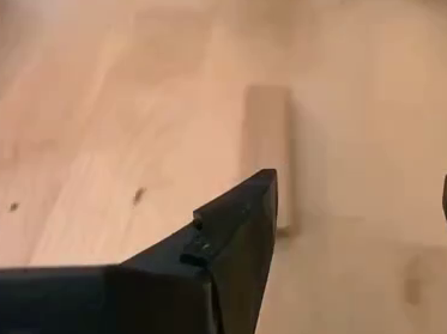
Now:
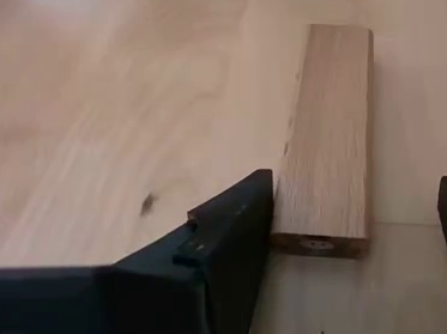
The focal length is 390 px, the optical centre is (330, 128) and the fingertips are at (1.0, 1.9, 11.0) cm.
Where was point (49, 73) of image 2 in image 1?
[64, 100]
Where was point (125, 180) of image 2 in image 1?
[123, 180]
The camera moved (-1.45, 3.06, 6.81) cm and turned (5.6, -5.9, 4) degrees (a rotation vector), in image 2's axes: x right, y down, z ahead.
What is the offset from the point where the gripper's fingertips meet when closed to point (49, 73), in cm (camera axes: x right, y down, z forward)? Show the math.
In image 1: (64, 100)
Lens distortion: small
Without the rotation = (64, 100) rotated by (-5.6, 5.9, -4) degrees = (119, 155)
Shift in y = 155 - 73 = 82 px
Pixels from centre = 155 - 128 = 27 px
Depth = (focal length * move down - pixels from centre * move ahead) / shift = (390 * 3.06 - 27 * 6.81) / 82 = (1193.4 - 183.87) / 82 = 1009.53 / 82 = 12.3 cm
Right of the camera ≈ -9.0 cm
Down from the camera ≈ -1.8 cm
Offset = (right, down, depth) - fingertips = (-9.0, -1.8, 12.3) - (1.0, 1.9, 11.0) = (-10.0, -3.7, 1.3) cm
Would closing now pinch that exact spot? no
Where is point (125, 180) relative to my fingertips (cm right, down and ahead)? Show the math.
In image 1: (123, 180)
Lens distortion: small
Without the rotation = (123, 180) rotated by (-5.6, 5.9, -4) degrees = (174, 229)
Shift in x = 174 - 125 = 49 px
Pixels from centre = 174 - 330 = -156 px
Depth = (focal length * move right - pixels from centre * move ahead) / shift = (390 * (-1.45) - (-156) * 6.81) / 49 = (-565.5 - (-1062.36)) / 49 = 496.86 / 49 = 10.1 cm
Right of the camera = (x - centre x) * depth / focal length = (125 - 330) * 10.1 / 390 = -5.3 cm
Down from the camera = (y - centre y) * depth / focal length = (180 - 128) * 10.1 / 390 = 1.3 cm
Offset = (right, down, depth) - fingertips = (-5.3, 1.3, 10.1) - (1.0, 1.9, 11.0) = (-6.3, -0.6, -0.9) cm
Would closing now pinch that exact spot? no
